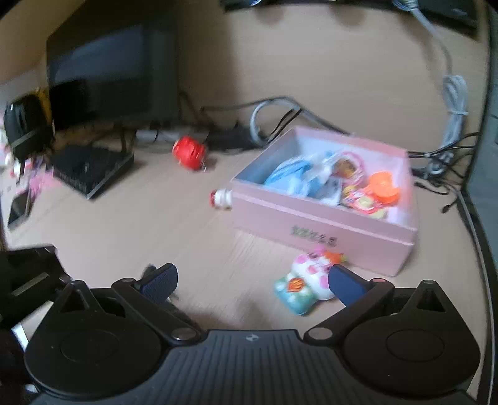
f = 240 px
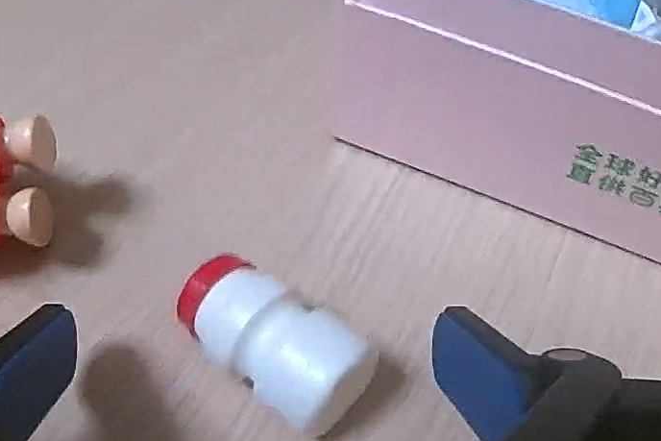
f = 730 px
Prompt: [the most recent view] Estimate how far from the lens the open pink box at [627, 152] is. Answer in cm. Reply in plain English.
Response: The open pink box at [627, 152] has a depth from the camera of 17.3 cm.

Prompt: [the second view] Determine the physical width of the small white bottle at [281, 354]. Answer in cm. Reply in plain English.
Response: To fit around the small white bottle at [281, 354], the fingers should spread 2.1 cm.

